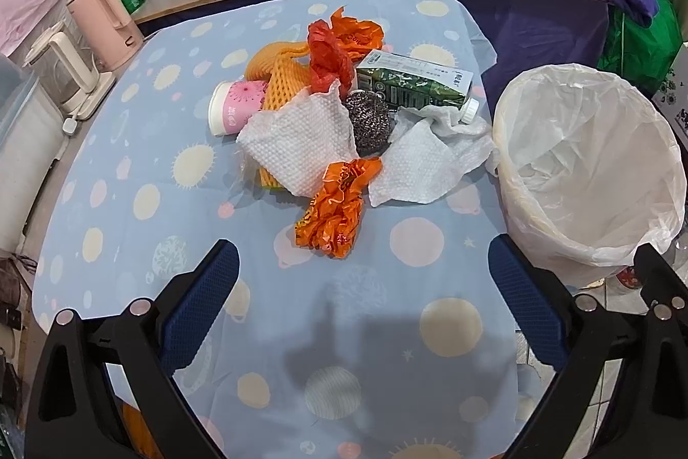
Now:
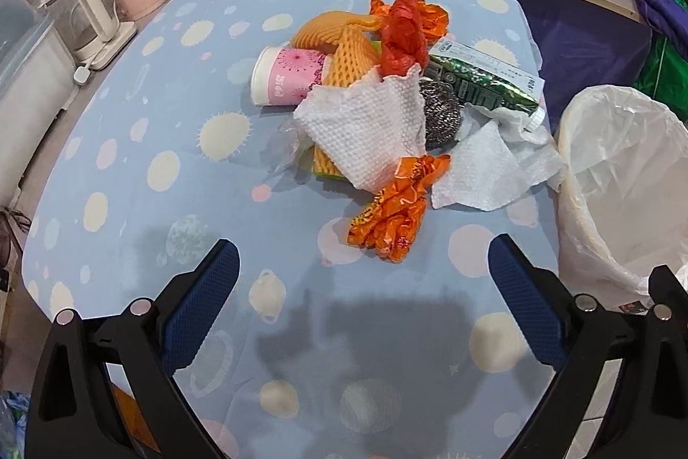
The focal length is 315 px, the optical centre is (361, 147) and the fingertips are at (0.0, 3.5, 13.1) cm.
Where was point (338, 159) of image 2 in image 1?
[275, 172]
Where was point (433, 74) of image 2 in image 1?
[365, 86]
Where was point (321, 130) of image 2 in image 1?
[258, 149]
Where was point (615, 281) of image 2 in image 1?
[567, 256]
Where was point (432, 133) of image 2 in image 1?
[362, 139]
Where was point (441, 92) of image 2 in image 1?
[366, 101]
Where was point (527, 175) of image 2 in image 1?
[460, 164]
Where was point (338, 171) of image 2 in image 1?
[278, 182]
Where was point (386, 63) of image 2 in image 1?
[313, 83]
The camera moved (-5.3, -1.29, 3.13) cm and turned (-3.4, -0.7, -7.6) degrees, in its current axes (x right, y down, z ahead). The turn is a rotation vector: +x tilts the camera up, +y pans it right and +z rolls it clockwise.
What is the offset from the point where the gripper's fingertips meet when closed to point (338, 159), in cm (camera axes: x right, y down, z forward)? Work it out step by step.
Same point in image 1: (275, 172)
Lens distortion: small
With the camera's turn undone = (275, 172) rotated by (3.4, 0.7, 7.6) degrees = (278, 142)
Disparity in x = 278 - 338 = -60 px
Pixels from centre = 278 - 361 = -83 px
Depth = (focal length * move right - pixels from centre * move ahead) / disparity = (315 * (-5.3) - (-83) * 3.13) / (-60) = (-1669.5 - (-259.79)) / (-60) = -1409.71 / (-60) = 23.5 cm
Right of the camera = (x - centre x) * depth / focal length = (338 - 361) * 23.5 / 315 = -1.7 cm
Down from the camera = (y - centre y) * depth / focal length = (159 - 147) * 23.5 / 315 = 0.9 cm
From the fingertips = (right, down, depth) - fingertips = (-1.7, 0.9, 23.5) - (0.0, 3.5, 13.1) = (-1.7, -2.6, 10.4) cm
If I closed now, would that point be between the fingertips? no
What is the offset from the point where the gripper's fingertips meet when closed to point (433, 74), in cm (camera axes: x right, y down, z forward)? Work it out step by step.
Same point in image 1: (365, 86)
Lens distortion: small
With the camera's turn undone = (365, 86) rotated by (3.4, 0.7, 7.6) degrees = (378, 68)
Disparity in x = 378 - 433 = -55 px
Pixels from centre = 378 - 361 = 17 px
Depth = (focal length * move right - pixels from centre * move ahead) / disparity = (315 * (-5.3) - 17 * 3.13) / (-55) = (-1669.5 - 53.21) / (-55) = -1722.71 / (-55) = 31.3 cm
Right of the camera ≈ 7.4 cm
Down from the camera ≈ -7.5 cm
From the fingertips = (right, down, depth) - fingertips = (7.4, -7.5, 31.3) - (0.0, 3.5, 13.1) = (7.4, -11.0, 18.2) cm
If I closed now, would that point be between the fingertips? no
